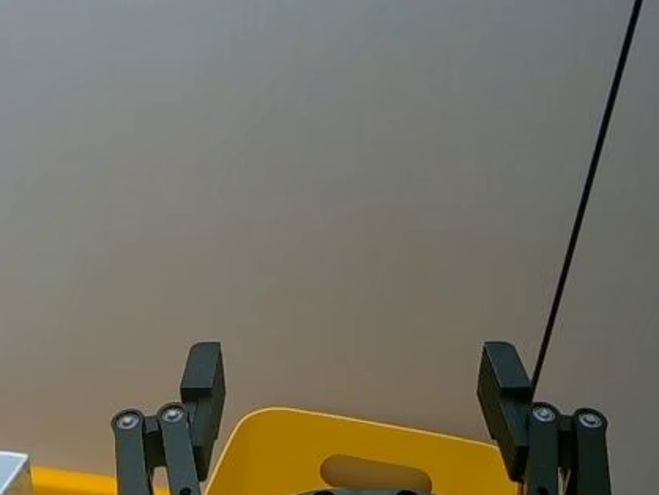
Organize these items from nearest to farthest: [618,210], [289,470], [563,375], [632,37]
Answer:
[632,37] → [618,210] → [563,375] → [289,470]

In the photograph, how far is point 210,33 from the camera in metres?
0.360

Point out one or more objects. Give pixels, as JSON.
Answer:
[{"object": "thin black cable", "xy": [606, 125]}]

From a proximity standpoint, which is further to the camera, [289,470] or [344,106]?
[289,470]

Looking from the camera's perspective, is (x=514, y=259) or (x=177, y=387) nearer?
(x=514, y=259)

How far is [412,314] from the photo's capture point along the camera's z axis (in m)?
0.413

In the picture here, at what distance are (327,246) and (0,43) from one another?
0.237m

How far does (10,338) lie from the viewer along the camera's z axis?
43.9 cm

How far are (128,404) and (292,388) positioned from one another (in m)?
0.123

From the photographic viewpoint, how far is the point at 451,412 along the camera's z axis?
17.15 inches

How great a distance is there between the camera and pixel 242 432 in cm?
41.9

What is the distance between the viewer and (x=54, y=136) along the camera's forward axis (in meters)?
0.387

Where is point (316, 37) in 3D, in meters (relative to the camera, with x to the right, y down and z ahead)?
(-0.008, -0.122, 0.357)

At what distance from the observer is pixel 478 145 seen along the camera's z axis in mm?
373

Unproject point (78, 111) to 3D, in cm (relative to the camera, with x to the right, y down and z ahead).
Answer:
(-15.7, -8.5, 38.1)

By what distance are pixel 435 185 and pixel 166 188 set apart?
0.558 feet

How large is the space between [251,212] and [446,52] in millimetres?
153

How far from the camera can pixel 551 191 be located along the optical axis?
0.379 m
